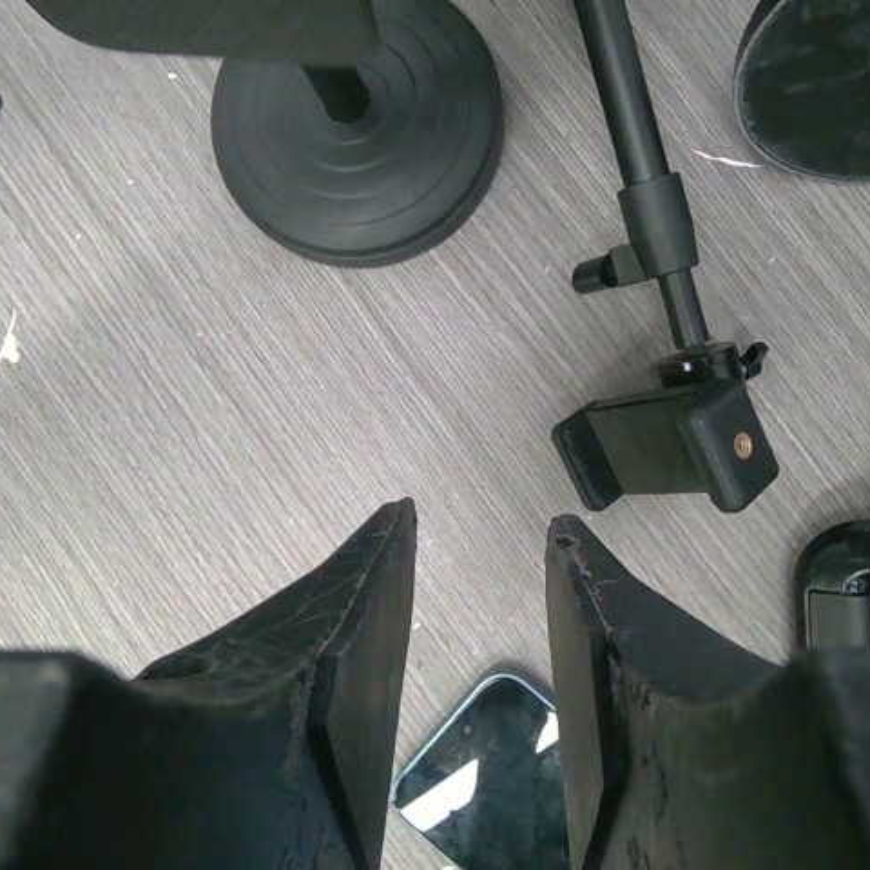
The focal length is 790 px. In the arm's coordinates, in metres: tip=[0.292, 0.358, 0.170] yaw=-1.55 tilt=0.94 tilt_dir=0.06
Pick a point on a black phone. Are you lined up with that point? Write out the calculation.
Black phone: pixel (479, 783)
Spot straight below the gripper: (501, 505)
Error right in the picture ≈ -0.007 m
Error up in the picture ≈ -0.105 m
Picture right, in the arm's axes = (cos(yaw), sin(yaw)) = (cos(-1.55), sin(-1.55)) = (0.021, -1.000)
Picture up, in the arm's axes = (-sin(yaw), cos(yaw)) = (1.000, 0.021)
Move = error right × picture right + error up × picture up = -0.007 × (0.021, -1.000) + (-0.105) × (1.000, 0.021) = (-0.105, 0.005) m
Goal = tip + move = (0.292, 0.358) + (-0.105, 0.005) = (0.187, 0.363) m
Length of the move = √((-0.105)² + 0.005²) = 0.105 m
Lined up (within 0.02 m)? 0.105 ≥ 0.02, so no
